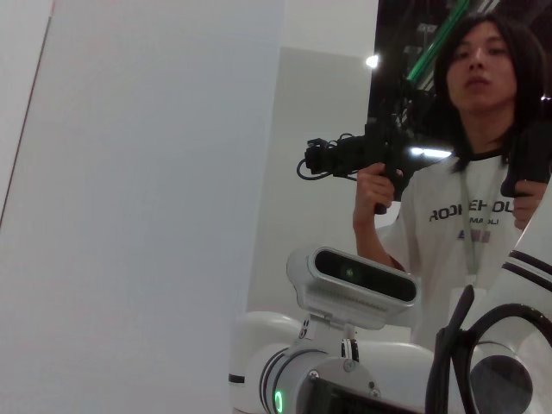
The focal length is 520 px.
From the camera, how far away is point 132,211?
32.03 inches

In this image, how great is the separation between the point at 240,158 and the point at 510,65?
59.5 cm

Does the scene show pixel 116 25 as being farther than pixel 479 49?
No

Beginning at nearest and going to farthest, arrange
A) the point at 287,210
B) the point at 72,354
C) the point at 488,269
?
the point at 72,354 < the point at 488,269 < the point at 287,210

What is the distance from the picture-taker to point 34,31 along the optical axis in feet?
2.703

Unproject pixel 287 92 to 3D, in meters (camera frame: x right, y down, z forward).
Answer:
(0.056, -0.374, 1.688)

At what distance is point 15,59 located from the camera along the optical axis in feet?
2.566

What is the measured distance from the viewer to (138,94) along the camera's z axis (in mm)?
857

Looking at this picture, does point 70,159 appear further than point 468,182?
No

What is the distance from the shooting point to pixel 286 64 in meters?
1.724

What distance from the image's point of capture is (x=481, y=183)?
1088mm

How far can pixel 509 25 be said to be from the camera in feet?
3.445

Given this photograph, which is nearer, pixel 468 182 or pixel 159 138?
pixel 159 138

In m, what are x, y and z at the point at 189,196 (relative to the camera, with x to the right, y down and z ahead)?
(-0.129, -0.021, 0.833)

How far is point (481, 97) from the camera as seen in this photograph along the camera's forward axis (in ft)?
3.519

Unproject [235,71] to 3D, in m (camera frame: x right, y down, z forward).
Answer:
(-0.058, -0.235, 0.895)

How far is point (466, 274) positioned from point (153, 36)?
755 mm

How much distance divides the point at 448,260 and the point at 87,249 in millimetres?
726

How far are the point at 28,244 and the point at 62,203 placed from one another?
0.253 ft

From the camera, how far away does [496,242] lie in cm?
104.7

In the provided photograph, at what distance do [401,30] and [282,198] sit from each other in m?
1.908

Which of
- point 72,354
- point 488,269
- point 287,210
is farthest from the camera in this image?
point 287,210

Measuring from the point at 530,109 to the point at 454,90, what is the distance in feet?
0.500
